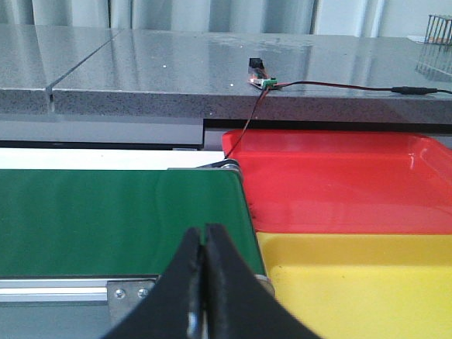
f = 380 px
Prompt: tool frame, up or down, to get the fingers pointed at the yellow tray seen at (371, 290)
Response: In gripper coordinates, the vertical direction toward the yellow tray seen at (371, 290) is down.

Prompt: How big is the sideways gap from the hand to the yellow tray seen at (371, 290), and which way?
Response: Probably 14.8 cm to the right.

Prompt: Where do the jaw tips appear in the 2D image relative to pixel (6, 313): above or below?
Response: In the 2D image, the jaw tips are above pixel (6, 313).

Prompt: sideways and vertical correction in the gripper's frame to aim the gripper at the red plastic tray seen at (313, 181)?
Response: It's 14.7 cm to the right and 15.1 cm down in the gripper's frame.

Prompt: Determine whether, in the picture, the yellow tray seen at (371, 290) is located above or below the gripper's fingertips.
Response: The yellow tray seen at (371, 290) appears below the gripper's fingertips in the picture.

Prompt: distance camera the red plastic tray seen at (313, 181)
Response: I'd say 52.2 cm.

